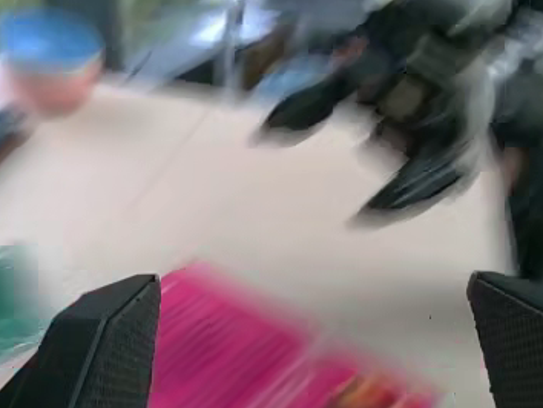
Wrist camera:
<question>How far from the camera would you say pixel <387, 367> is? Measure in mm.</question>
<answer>402 mm</answer>
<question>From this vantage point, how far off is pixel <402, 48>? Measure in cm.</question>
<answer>31.5 cm</answer>
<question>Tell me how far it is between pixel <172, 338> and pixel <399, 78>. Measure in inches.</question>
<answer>8.5 in</answer>
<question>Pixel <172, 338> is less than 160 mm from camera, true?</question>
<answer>no</answer>
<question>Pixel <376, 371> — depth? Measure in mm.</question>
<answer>385 mm</answer>
